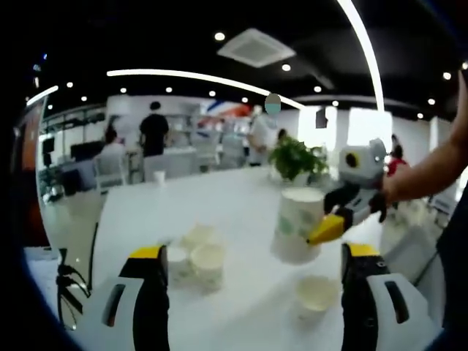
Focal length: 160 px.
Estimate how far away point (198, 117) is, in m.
4.865
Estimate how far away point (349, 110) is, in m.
4.216
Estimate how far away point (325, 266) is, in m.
0.326
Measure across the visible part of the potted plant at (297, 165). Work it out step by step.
Physical size ≈ 24.0 cm
Endpoints: (292, 182), (304, 144)
Apparent size = √((304 - 292)² + (182 - 144)²) = 40 px
